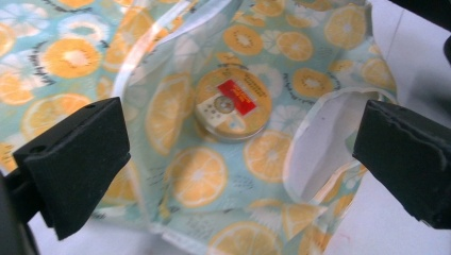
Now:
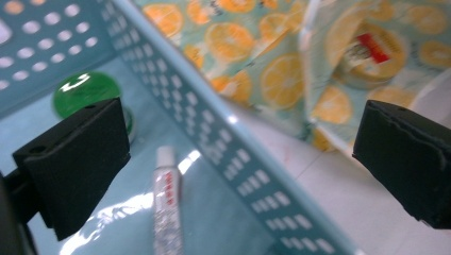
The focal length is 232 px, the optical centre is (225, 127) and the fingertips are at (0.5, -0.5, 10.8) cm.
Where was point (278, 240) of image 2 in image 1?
out of view
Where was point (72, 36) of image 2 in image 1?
out of view
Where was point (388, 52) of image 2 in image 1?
[254, 98]
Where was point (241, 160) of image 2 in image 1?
out of view
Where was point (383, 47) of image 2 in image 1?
[248, 93]
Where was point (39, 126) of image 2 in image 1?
out of view
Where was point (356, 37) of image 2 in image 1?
[218, 87]
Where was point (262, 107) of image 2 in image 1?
[104, 211]
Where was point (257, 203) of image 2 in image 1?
out of view
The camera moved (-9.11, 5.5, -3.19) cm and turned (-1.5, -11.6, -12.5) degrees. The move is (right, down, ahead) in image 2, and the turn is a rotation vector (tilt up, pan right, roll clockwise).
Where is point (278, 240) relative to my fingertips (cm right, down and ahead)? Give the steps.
Same point in image 1: out of view, so can't triangulate
Depth ≈ 16.5 cm
Right of the camera = (x − centre x) × depth / focal length = (278 − 225) × 16.5 / 232 = 3.8 cm
Down from the camera = (y − centre y) × depth / focal length = (240 − 127) × 16.5 / 232 = 8.0 cm
From the fingertips = (right, down, depth) − fingertips = (3.8, 8.0, 16.5) − (0.5, -0.5, 10.8) = (3.3, 8.5, 5.7) cm
Between the fingers? no
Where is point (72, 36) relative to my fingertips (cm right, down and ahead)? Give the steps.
Same point in image 1: out of view, so can't triangulate
Depth ≈ 18.5 cm
Right of the camera ≈ -12.3 cm
Down from the camera ≈ -7.4 cm
From the fingertips = (right, down, depth) − fingertips = (-12.3, -7.4, 18.5) − (0.5, -0.5, 10.8) = (-12.8, -6.9, 7.7) cm
Between the fingers? no
